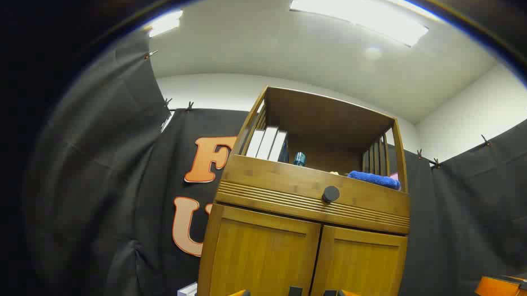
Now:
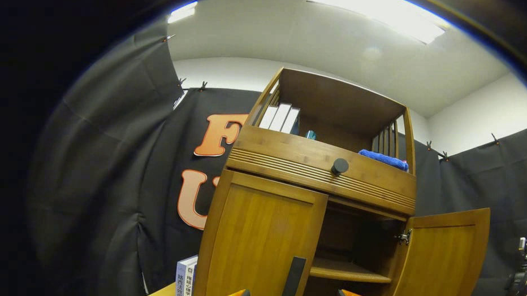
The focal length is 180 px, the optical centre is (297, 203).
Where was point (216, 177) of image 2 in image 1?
[208, 204]
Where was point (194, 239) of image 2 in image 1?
[191, 267]
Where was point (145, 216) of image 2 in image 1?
[141, 243]
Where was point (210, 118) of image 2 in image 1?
[198, 141]
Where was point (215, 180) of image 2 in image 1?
[208, 207]
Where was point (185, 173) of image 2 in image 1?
[177, 201]
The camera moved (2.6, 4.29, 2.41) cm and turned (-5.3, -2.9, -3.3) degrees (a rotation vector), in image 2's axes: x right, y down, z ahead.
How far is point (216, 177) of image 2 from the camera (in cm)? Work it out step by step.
Same point in image 1: (208, 204)
Lens distortion: too large to triangulate
Depth ≈ 82.9 cm
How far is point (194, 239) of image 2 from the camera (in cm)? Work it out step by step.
Same point in image 1: (191, 267)
Lens distortion: too large to triangulate
Depth ≈ 78.3 cm
